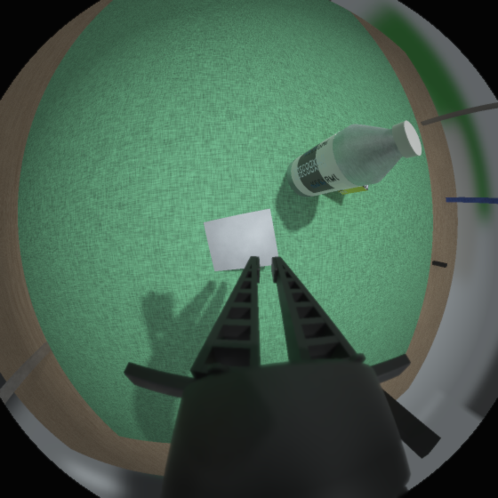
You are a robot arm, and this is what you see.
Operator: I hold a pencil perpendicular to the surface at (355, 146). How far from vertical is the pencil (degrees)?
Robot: 63 deg
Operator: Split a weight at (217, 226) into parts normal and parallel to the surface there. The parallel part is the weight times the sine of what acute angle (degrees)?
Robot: 28 deg
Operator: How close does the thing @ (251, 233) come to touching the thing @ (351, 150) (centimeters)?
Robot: 6.2 cm
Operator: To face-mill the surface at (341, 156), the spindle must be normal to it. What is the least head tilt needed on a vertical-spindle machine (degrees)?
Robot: 90 deg
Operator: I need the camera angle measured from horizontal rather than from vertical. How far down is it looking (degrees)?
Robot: 75 deg
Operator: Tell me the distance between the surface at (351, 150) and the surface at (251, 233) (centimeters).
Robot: 14.6 cm
